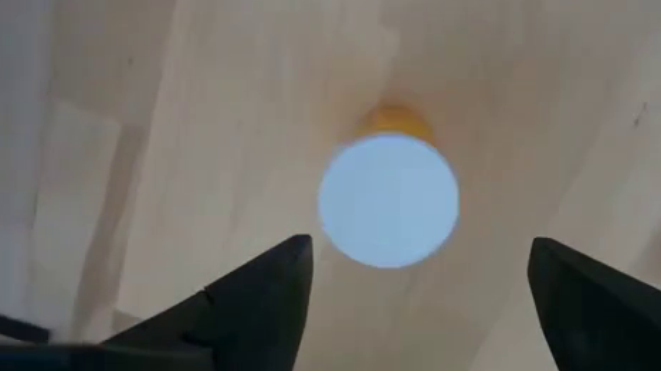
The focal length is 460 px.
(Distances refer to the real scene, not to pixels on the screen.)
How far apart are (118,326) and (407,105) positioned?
196mm

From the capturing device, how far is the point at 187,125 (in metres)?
0.216

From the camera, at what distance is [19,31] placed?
0.696 ft

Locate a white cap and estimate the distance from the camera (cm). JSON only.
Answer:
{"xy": [389, 198], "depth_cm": 14.3}

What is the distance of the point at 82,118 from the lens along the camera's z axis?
22.2cm

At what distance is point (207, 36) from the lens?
0.201 meters

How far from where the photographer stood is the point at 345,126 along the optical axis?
0.206 meters

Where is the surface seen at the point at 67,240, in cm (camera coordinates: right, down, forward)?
(-13.2, 2.8, 24.7)

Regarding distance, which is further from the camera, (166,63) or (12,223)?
(12,223)

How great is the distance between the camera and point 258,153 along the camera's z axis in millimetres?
216

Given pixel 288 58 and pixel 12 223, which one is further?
pixel 12 223

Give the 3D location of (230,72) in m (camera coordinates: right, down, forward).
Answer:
(-0.043, -0.049, 0.205)

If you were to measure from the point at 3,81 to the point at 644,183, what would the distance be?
0.966ft

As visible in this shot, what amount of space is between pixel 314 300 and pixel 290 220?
4.7 cm

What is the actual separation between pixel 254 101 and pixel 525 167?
125 mm

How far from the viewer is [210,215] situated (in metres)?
0.231

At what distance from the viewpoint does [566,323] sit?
0.085 m
